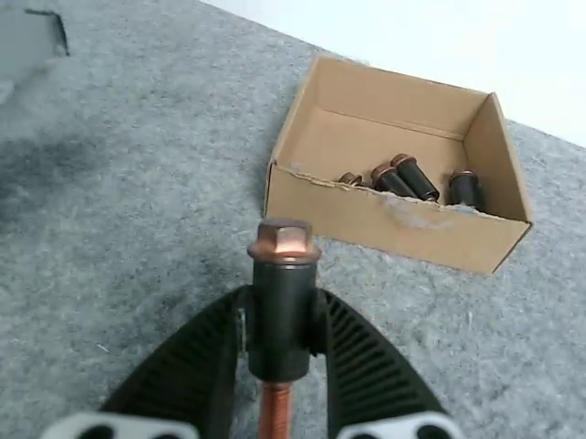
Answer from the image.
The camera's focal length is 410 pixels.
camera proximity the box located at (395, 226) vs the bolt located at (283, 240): the bolt
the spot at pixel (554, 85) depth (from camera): 38.0 cm
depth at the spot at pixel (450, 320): 23.5 cm
